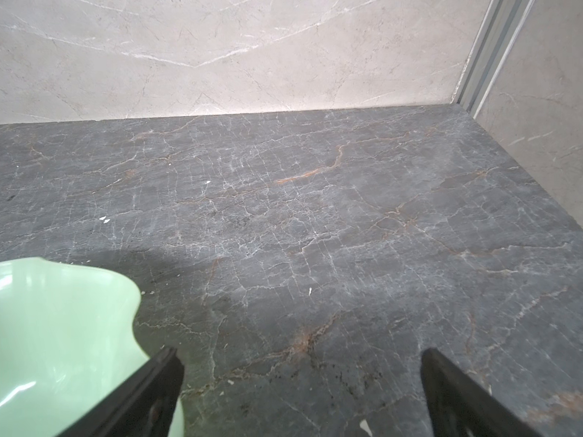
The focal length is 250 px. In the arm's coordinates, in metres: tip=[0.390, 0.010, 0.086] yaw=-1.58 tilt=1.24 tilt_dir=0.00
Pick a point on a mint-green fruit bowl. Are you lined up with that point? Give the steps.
Mint-green fruit bowl: pixel (41, 332)
Spot straight below the gripper: (303, 399)
Gap right in the image ~ -0.155 m
Gap up in the image ~ 0.027 m
Image right, in the arm's axes = (cos(yaw), sin(yaw)) = (cos(-1.58), sin(-1.58)) = (-0.009, -1.000)
Image up, in the arm's axes = (-sin(yaw), cos(yaw)) = (1.000, -0.009)
Move = gap right * image right + gap up * image up = -0.155 * (-0.009, -1.000) + 0.027 * (1.000, -0.009) = (0.028, 0.155) m
New position = tip + move = (0.390, 0.010) + (0.028, 0.155) = (0.418, 0.165) m
Distance to move = sqrt(0.028**2 + 0.155**2) = 0.158 m
Lined up (within 0.02 m)? 0.158 >= 0.02, so no
